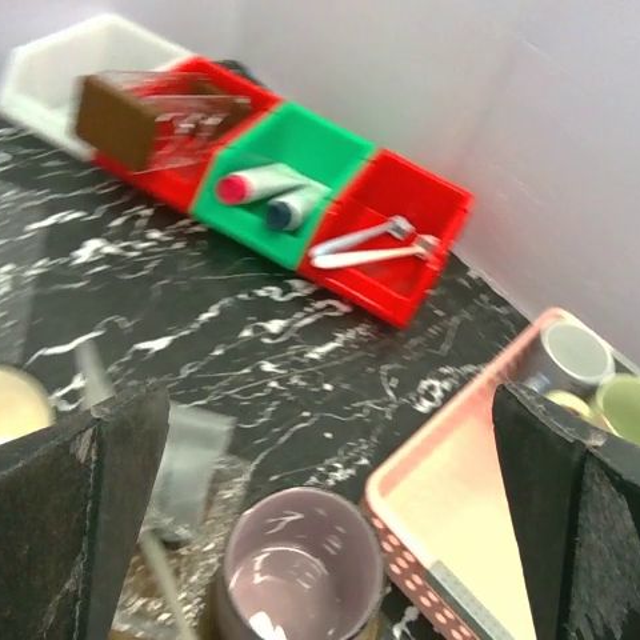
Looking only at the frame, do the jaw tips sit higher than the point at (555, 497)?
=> yes
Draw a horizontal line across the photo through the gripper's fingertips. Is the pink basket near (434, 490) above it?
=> no
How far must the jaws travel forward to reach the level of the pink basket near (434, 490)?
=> 122 mm
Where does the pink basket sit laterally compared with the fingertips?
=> right by 73 mm
